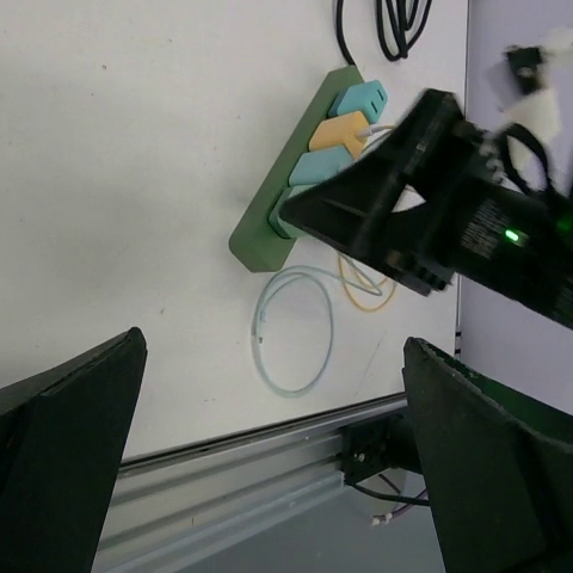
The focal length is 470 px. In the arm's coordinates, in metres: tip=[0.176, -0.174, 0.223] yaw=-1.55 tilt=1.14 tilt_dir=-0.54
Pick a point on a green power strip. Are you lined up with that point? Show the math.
Green power strip: pixel (263, 251)
Going straight down, the gripper lands at: (25, 313)
Offset right in the picture ≈ 0.177 m
Offset up in the picture ≈ 0.048 m
Picture right, in the arm's axes = (cos(yaw), sin(yaw)) = (cos(-1.55), sin(-1.55)) = (0.021, -1.000)
Picture up, in the arm's axes = (-sin(yaw), cos(yaw)) = (1.000, 0.021)
Move = offset right × picture right + offset up × picture up = 0.177 × (0.021, -1.000) + 0.048 × (1.000, 0.021) = (0.052, -0.176) m
Goal = tip + move = (0.176, -0.174) + (0.052, -0.176) = (0.228, -0.350) m
Length of the move = √(0.052² + (-0.176)²) = 0.184 m
Lined up (within 0.02 m)? 0.184 ≥ 0.02, so no
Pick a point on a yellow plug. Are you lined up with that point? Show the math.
Yellow plug: pixel (339, 130)
Going straight down, the gripper lands at: (25, 313)
Offset right in the picture ≈ 0.242 m
Offset up in the picture ≈ 0.162 m
Picture right, in the arm's axes = (cos(yaw), sin(yaw)) = (cos(-1.55), sin(-1.55)) = (0.021, -1.000)
Picture up, in the arm's axes = (-sin(yaw), cos(yaw)) = (1.000, 0.021)
Move = offset right × picture right + offset up × picture up = 0.242 × (0.021, -1.000) + 0.162 × (1.000, 0.021) = (0.167, -0.239) m
Goal = tip + move = (0.176, -0.174) + (0.167, -0.239) = (0.343, -0.413) m
Length of the move = √(0.167² + (-0.239)²) = 0.292 m
Lined up (within 0.02 m)? 0.292 ≥ 0.02, so no
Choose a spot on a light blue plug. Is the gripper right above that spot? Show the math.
Light blue plug: pixel (367, 98)
Going straight down, the gripper lands at: (25, 313)
Offset right in the picture ≈ 0.268 m
Offset up in the picture ≈ 0.196 m
Picture right, in the arm's axes = (cos(yaw), sin(yaw)) = (cos(-1.55), sin(-1.55)) = (0.021, -1.000)
Picture up, in the arm's axes = (-sin(yaw), cos(yaw)) = (1.000, 0.021)
Move = offset right × picture right + offset up × picture up = 0.268 × (0.021, -1.000) + 0.196 × (1.000, 0.021) = (0.202, -0.264) m
Goal = tip + move = (0.176, -0.174) + (0.202, -0.264) = (0.378, -0.438) m
Length of the move = √(0.202² + (-0.264)²) = 0.332 m
Lined up (within 0.02 m)? 0.332 ≥ 0.02, so no
